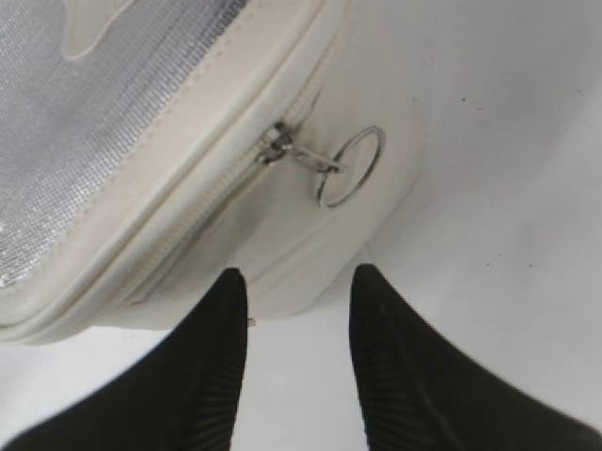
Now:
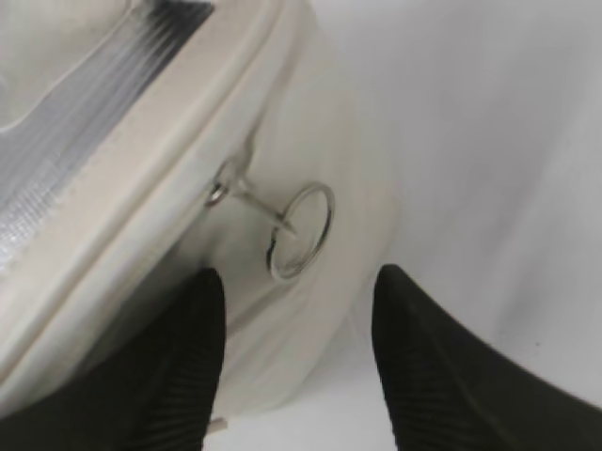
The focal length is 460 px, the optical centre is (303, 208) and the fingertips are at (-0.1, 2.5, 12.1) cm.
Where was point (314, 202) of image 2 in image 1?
[366, 143]
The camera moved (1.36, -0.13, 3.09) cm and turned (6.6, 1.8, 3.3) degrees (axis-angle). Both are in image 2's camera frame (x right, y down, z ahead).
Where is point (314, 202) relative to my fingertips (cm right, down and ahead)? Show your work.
Same point in image 1: (366, 143)
Lens distortion: small
With the camera's turn undone = (366, 143) rotated by (-6.6, -1.8, -3.3) degrees = (349, 193)
Shift in x = 349 − 314 = 35 px
Pixels from centre = 349 − 303 = 46 px
Depth = (focal length × move right − pixels from centre × move ahead) ÷ shift = (460 × 1.36 − 46 × 3.09) ÷ 35 = (625.6 − 142.14) ÷ 35 = 483.46 ÷ 35 = 13.8 cm
Right of the camera = (x − centre x) × depth ÷ focal length = (314 − 303) × 13.8 ÷ 460 = 0.3 cm
Down from the camera = (y − centre y) × depth ÷ focal length = (202 − 208) × 13.8 ÷ 460 = -0.2 cm
Offset = (right, down, depth) − fingertips = (0.3, -0.2, 13.8) − (-0.1, 2.5, 12.1) = (0.4, -2.7, 1.7) cm
Between the fingers? no
